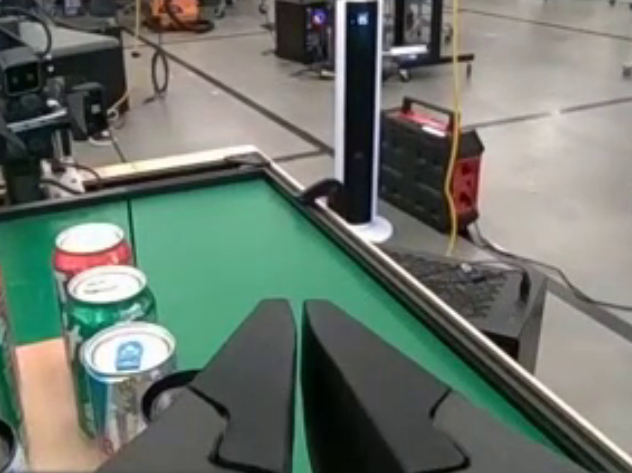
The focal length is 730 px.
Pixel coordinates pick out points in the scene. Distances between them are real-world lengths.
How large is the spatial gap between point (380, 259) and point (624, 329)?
1.725m

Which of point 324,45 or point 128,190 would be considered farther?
point 324,45

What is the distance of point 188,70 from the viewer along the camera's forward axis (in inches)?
198.87

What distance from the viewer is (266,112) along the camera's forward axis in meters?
4.261

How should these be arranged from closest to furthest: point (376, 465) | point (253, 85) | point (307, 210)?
point (376, 465) → point (307, 210) → point (253, 85)

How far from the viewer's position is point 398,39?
487.8 cm

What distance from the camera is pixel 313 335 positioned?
9.3 cm

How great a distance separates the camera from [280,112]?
4.253 meters

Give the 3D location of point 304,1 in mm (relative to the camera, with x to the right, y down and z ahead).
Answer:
(-88, -1620, 4937)

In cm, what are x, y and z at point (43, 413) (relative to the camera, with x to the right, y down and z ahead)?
(-21.4, 13.9, 55.0)

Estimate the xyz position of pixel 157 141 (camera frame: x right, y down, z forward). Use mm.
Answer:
(-864, -514, 3838)

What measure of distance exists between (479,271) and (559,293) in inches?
46.71

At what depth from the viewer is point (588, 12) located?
6143 millimetres

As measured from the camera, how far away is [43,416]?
1.797 feet

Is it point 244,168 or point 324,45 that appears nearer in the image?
point 244,168

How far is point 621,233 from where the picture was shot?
115.39 inches

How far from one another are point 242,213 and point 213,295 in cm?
23.0

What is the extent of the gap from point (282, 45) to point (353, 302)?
4.656 m

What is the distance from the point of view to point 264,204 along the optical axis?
105.4 cm

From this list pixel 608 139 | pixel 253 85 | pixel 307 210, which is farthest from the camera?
pixel 253 85

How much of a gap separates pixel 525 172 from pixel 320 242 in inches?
108.33

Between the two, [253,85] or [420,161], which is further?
[253,85]
